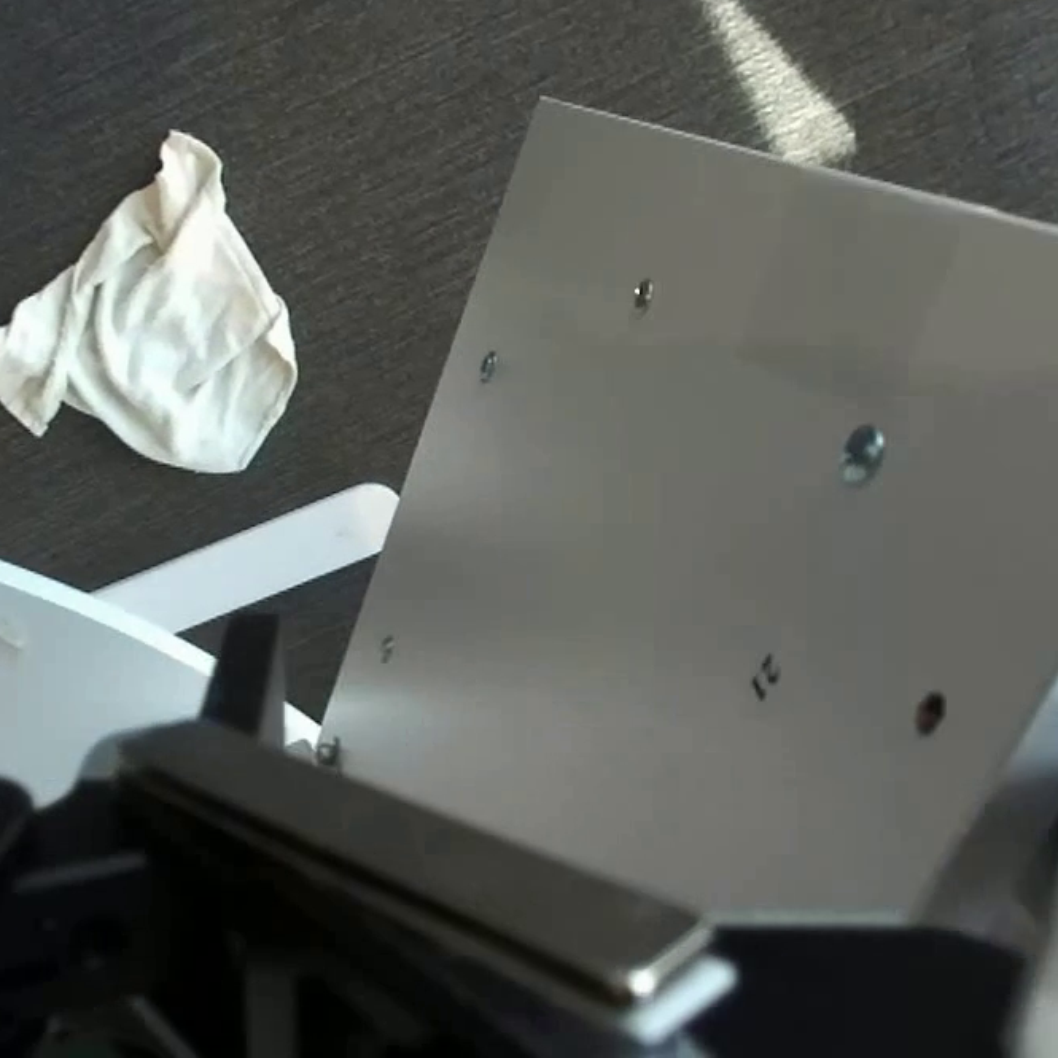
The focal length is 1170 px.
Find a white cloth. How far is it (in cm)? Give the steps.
Pixel: (151, 344)
Edges: (84, 254), (262, 441)
Apparent size = √((262 - 84)² + (441 - 254)²) = 258 px
Actual size ≈ 26.6 cm
Distance from the camera = focal length × actual size / apparent size = 1170 × 26.6 / 258 = 120.6 cm
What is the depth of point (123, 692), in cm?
51.5
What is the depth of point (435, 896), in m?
0.086
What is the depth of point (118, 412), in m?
1.224
